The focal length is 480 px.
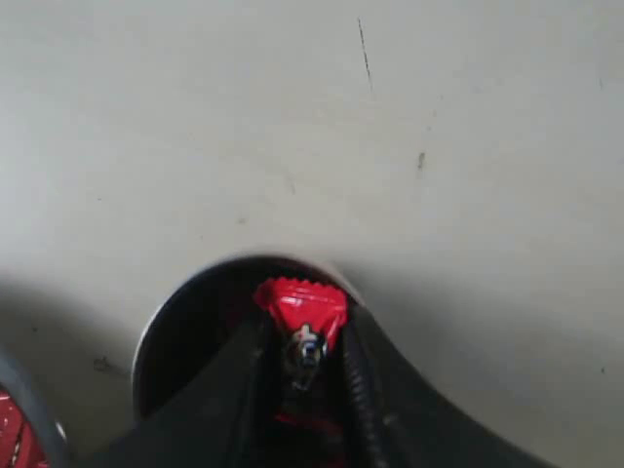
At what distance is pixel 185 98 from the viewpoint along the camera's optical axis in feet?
0.689

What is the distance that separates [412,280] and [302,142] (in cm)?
7.6

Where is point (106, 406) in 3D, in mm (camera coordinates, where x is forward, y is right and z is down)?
(195, -82, 77)

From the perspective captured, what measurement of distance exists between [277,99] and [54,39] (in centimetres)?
10.0

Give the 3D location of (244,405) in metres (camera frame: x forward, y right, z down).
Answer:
(0.075, -0.010, 0.030)

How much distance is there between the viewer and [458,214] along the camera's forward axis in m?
0.208

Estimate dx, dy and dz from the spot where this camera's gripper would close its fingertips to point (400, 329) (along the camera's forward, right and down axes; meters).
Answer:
(0.082, 0.038, 0.017)

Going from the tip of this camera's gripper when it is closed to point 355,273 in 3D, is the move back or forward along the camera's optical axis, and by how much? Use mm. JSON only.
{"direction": "forward", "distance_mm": 84}

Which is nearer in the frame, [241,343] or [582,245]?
[241,343]

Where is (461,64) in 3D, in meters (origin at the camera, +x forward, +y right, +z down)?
(0.216, 0.067, -0.066)

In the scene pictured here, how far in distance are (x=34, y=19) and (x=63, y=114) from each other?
0.045 meters

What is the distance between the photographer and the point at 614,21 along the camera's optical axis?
0.220 metres

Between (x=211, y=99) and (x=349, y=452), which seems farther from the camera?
(x=211, y=99)

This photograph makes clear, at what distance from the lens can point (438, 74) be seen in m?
0.215

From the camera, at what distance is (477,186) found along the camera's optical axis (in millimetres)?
210

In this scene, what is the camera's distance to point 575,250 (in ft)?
0.683

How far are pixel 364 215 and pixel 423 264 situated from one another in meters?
0.033

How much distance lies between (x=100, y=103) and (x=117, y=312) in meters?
0.089

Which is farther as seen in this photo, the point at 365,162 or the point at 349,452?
the point at 365,162

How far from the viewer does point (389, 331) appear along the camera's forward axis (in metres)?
0.202

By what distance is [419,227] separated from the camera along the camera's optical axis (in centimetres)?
20.7

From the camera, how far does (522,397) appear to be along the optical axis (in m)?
0.201

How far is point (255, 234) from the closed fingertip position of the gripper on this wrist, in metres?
0.090

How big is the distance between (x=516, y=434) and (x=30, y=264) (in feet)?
0.695

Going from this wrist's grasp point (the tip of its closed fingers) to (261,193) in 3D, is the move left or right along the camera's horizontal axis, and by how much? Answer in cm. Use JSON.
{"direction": "left", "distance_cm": 2.0}
